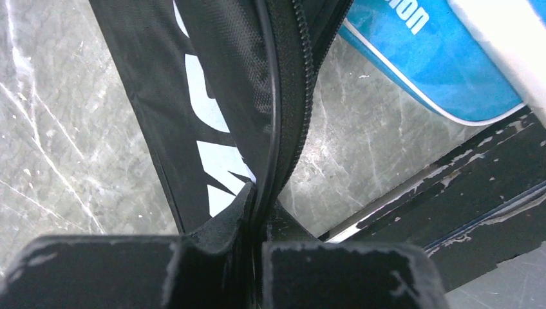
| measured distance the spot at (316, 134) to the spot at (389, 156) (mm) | 60 |
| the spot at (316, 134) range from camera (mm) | 213 |
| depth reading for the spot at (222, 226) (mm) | 88 |
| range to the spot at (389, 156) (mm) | 216 |
